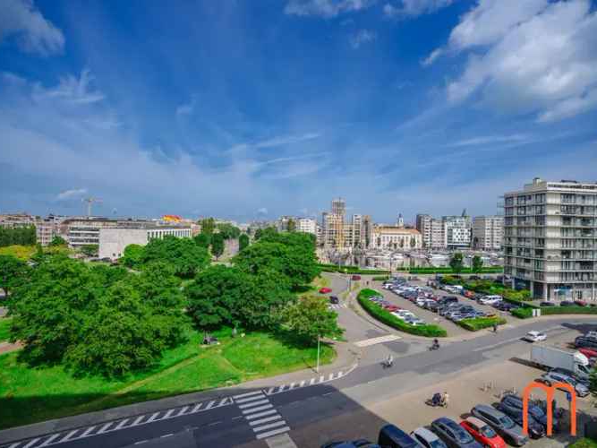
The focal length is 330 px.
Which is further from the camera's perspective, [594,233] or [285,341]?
[594,233]

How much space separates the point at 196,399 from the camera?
27.2m

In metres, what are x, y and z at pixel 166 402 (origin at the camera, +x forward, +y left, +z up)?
(26.67, 10.58, -14.37)

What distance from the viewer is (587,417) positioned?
25.0m

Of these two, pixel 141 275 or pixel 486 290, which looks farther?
pixel 486 290

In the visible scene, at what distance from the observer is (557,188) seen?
6152cm

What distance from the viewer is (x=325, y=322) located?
36.1 meters

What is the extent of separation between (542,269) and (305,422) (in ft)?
195

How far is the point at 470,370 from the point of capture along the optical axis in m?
32.7

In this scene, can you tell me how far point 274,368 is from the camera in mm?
33084

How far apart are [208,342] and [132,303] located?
1147 cm

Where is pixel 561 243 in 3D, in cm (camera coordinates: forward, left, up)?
(6186, -4834, -362)

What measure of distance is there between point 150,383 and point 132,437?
29.6ft

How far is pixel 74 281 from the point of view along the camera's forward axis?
37922 millimetres

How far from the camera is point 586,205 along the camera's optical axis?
62517 millimetres

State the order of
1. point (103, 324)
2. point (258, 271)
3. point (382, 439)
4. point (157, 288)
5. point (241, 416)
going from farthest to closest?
point (258, 271) > point (157, 288) > point (103, 324) > point (241, 416) > point (382, 439)

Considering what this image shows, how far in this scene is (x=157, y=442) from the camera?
2155 centimetres

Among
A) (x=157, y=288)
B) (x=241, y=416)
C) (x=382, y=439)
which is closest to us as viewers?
(x=382, y=439)

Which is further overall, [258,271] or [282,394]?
[258,271]

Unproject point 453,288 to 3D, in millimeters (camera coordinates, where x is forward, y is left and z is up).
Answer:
(70880, -32684, -13620)

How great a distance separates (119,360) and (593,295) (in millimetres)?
80790

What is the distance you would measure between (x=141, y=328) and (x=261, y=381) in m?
12.6

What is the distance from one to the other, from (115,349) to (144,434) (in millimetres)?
10651
